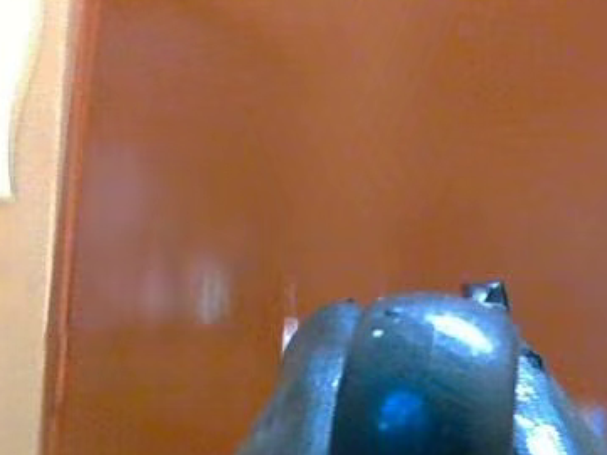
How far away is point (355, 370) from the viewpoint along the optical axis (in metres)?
0.06

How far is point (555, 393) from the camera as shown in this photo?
2.75 inches

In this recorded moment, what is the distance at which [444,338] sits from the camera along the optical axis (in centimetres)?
6.0

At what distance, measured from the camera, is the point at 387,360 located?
0.06 meters

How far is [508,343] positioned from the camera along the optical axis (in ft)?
0.21

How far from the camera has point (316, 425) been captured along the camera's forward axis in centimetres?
6.6

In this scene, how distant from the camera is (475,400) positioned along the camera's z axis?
2.24 inches

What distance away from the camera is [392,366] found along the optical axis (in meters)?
0.06
